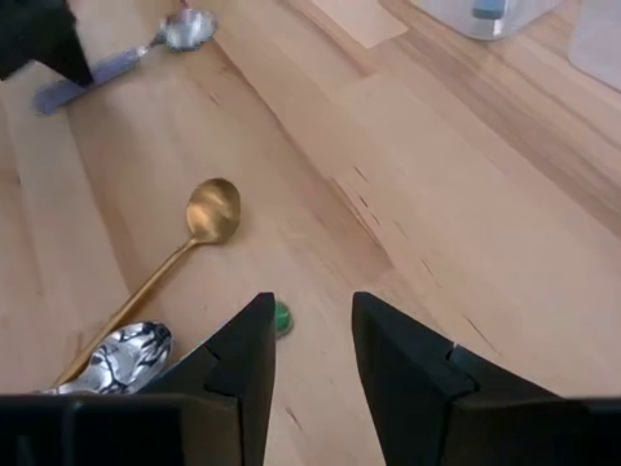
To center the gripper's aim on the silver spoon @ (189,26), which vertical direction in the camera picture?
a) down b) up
b) up
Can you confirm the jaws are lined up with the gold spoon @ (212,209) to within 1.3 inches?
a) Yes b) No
b) No
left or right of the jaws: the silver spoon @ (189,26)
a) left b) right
a) left
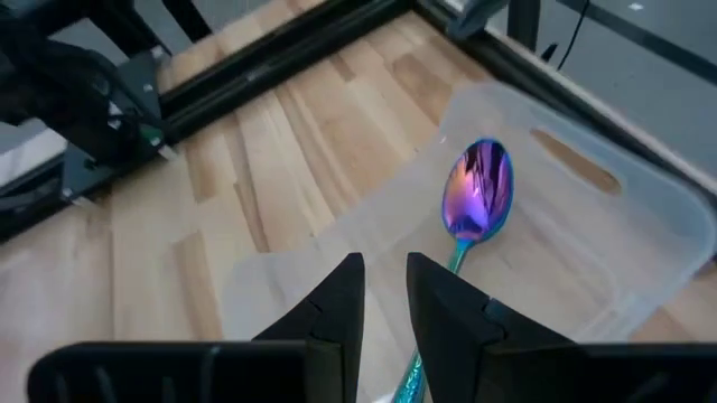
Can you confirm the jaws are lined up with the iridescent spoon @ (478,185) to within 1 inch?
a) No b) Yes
a) No
